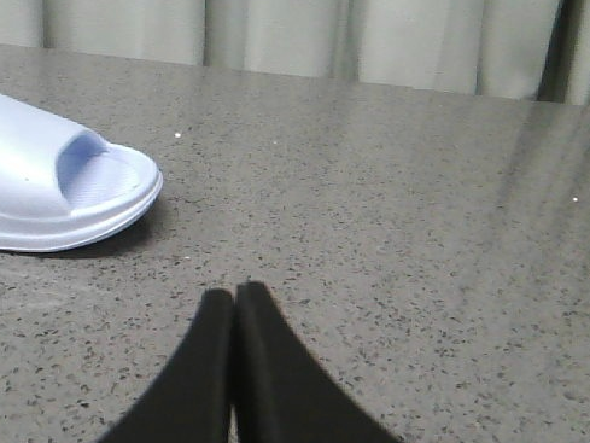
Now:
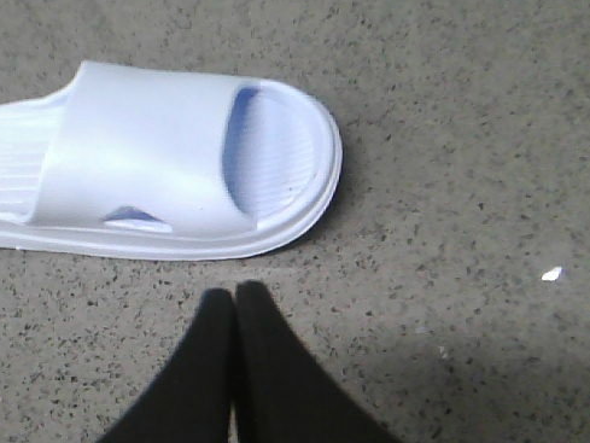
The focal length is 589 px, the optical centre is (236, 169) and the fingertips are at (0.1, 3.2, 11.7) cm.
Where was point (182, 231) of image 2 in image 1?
out of view
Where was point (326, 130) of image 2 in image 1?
[153, 170]
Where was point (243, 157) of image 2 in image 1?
[75, 182]
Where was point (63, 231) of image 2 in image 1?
out of view
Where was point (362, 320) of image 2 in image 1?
[141, 308]
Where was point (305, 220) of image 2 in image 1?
[117, 218]
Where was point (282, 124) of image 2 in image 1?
[116, 169]
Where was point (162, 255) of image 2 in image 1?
out of view
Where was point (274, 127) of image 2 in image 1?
[108, 173]
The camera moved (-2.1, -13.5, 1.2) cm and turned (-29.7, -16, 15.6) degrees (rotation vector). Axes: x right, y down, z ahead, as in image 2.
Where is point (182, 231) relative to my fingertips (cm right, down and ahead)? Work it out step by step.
In image 1: out of view, so can't triangulate
Estimated depth ≈ 25.5 cm
Right of the camera = (x - centre x) * depth / focal length = (182 - 236) * 25.5 / 589 = -2.3 cm
Down from the camera = (y - centre y) * depth / focal length = (231 - 169) * 25.5 / 589 = 2.7 cm
Offset = (right, down, depth) - fingertips = (-2.3, 2.7, 25.5) - (0.1, 3.2, 11.7) = (-2.4, -0.5, 13.8) cm
If I closed now, would that point be between the fingertips? no
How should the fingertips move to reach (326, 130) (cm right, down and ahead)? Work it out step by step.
In image 1: (153, 170)
Lens distortion: small
Corrected for the turn = (153, 170) rotated by (29.7, 16, -15.6) degrees = (277, -161)
Shift in y = -161 - 130 = -291 px
Pixels from centre = -161 - 169 = -330 px
Depth = (focal length * move down - pixels from centre * move ahead) / shift = (589 * (-13.5) - (-330) * 1.2) / (-291) = (-7951.5 - (-396)) / (-291) = -7555.5 / (-291) = 26.0 cm
Right of the camera = (x - centre x) * depth / focal length = (326 - 236) * 26.0 / 589 = 4.0 cm
Down from the camera = (y - centre y) * depth / focal length = (130 - 169) * 26.0 / 589 = -1.7 cm
Offset = (right, down, depth) - fingertips = (4.0, -1.7, 26.0) - (0.1, 3.2, 11.7) = (3.9, -4.9, 14.3) cm
If I closed now, would that point be between the fingertips? no
